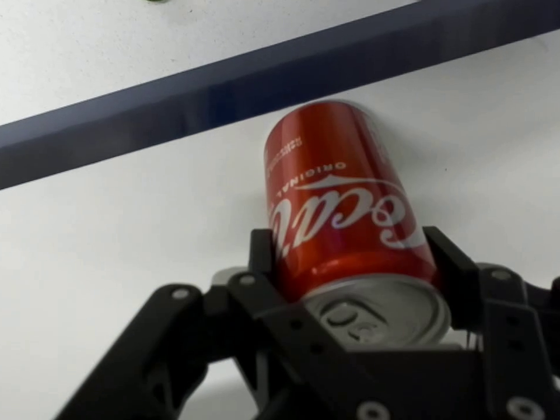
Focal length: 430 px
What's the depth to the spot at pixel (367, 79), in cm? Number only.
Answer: 20
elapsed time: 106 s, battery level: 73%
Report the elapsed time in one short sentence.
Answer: The elapsed time is 106 s.
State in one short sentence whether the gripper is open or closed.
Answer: The gripper is partly open, with its fingers on either side of a can.
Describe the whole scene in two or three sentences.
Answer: A black robotic gripper reaches in from the bottom of the view, with its fingers around a red Coca-Cola can. The can is against a plain white surface, and a dark blue strip runs diagonally across the upper part of the photo.
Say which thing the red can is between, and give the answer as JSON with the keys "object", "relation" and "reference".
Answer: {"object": "red can", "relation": "between", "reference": "black gripper fingers"}
